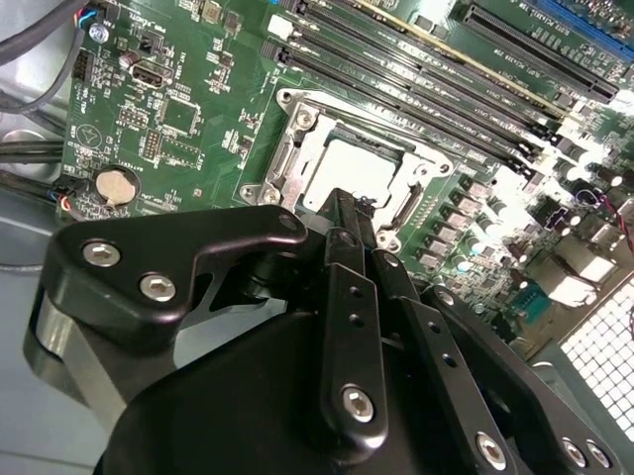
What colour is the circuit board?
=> The circuit board is green.
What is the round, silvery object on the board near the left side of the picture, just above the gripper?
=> It is a coin cell battery.
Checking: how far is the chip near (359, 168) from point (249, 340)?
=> 14.6 cm
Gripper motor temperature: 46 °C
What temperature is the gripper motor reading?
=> The gripper motor is reading 46 °C.
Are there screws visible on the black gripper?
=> Yes, there are several silver screws on the gripper.
